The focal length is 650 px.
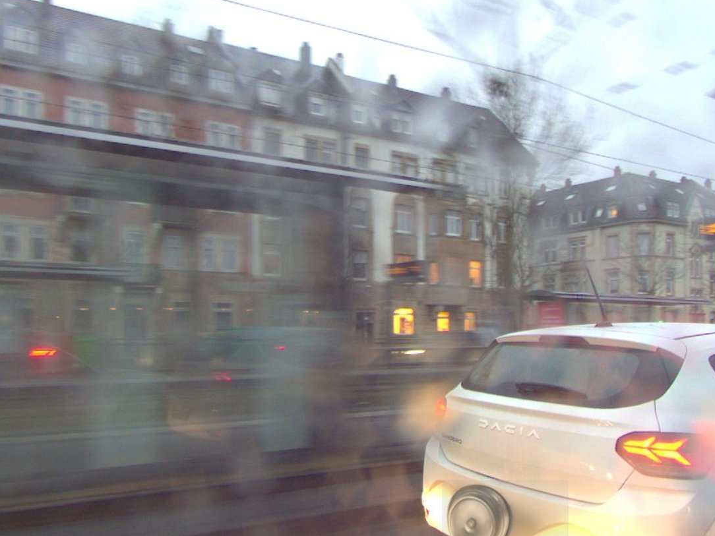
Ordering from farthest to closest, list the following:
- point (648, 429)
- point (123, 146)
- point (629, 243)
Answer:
point (629, 243) → point (123, 146) → point (648, 429)

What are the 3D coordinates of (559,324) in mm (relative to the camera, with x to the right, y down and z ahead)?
(7325, 2015, 24249)

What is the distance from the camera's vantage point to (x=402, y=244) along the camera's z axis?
156 ft

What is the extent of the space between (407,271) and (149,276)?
15.2 m

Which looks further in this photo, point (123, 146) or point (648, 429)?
point (123, 146)

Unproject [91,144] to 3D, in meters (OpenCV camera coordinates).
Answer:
(-1.90, -0.84, 4.57)

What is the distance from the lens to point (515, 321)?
7.66 meters

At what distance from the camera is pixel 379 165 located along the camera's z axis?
231 inches

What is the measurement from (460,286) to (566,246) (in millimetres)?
26004

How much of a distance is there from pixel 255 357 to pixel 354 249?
4.18ft

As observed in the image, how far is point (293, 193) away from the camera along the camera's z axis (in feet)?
18.9

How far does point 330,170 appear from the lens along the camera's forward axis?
5721 mm

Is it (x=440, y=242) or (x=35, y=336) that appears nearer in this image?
(x=35, y=336)

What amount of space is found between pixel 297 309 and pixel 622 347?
347 centimetres

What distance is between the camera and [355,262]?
5.75 m

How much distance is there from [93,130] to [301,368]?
2.67 metres

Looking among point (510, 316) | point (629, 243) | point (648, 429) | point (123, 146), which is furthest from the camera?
point (629, 243)

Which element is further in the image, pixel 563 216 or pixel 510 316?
pixel 563 216

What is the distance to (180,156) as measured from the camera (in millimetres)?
4885

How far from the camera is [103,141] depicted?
4.54m

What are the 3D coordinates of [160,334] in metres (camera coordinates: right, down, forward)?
(-1.47, 0.47, 4.73)

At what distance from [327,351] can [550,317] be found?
2003 centimetres

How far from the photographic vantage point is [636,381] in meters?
2.79
